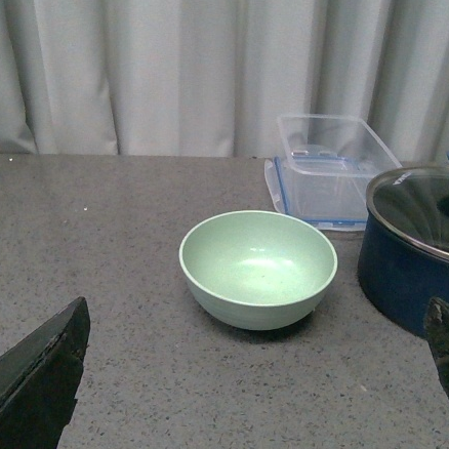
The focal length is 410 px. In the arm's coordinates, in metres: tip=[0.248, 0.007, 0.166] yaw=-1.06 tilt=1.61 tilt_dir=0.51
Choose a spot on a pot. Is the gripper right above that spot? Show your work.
Pot: at (410, 268)
Where the gripper would land: below the picture
Offset right in the picture ≈ 0.149 m
Offset up in the picture ≈ 0.195 m
Picture right, in the arm's axes = (cos(yaw), sin(yaw)) = (cos(-1.06), sin(-1.06)) = (0.489, -0.872)
Picture up, in the arm's axes = (-sin(yaw), cos(yaw)) = (0.872, 0.489)
Move = offset right × picture right + offset up × picture up = 0.149 × (0.489, -0.872) + 0.195 × (0.872, 0.489) = (0.243, -0.035) m
Goal = tip + move = (0.248, 0.007) + (0.243, -0.035) = (0.491, -0.028) m
Length of the move = √(0.243² + (-0.035)²) = 0.246 m
Lined up (within 0.02 m)? 0.246 ≥ 0.02, so no
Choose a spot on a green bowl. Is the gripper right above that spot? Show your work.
Green bowl: at (259, 268)
Where the gripper would land: below the picture
Offset right in the picture ≈ 0.034 m
Offset up in the picture ≈ 0.266 m
Picture right, in the arm's axes = (cos(yaw), sin(yaw)) = (cos(-1.06), sin(-1.06)) = (0.489, -0.872)
Picture up, in the arm's axes = (-sin(yaw), cos(yaw)) = (0.872, 0.489)
Move = offset right × picture right + offset up × picture up = 0.034 × (0.489, -0.872) + 0.266 × (0.872, 0.489) = (0.249, 0.100) m
Goal = tip + move = (0.248, 0.007) + (0.249, 0.100) = (0.497, 0.107) m
Length of the move = √(0.249² + 0.100²) = 0.268 m
Lined up (within 0.02 m)? 0.268 ≥ 0.02, so no
